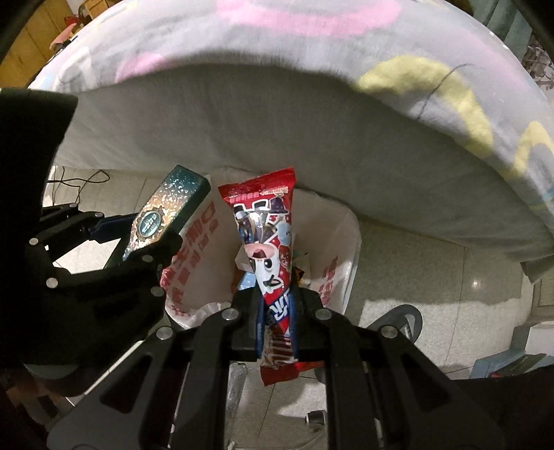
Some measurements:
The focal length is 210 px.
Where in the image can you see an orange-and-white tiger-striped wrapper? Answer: I don't see the orange-and-white tiger-striped wrapper anywhere in the frame.
Determine whether the spot at column 438, row 106 or the spot at column 362, row 156 is closer to the camera. Reply in plain English. Answer: I'd say the spot at column 438, row 106.
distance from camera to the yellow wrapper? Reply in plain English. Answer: I don't see any yellow wrapper in this image.
What's the range from the camera to the red snack wrapper? Reply in plain English. Answer: About 95 mm from the camera.
630 mm: is the white-lined bin farther than that from the camera? Answer: No.
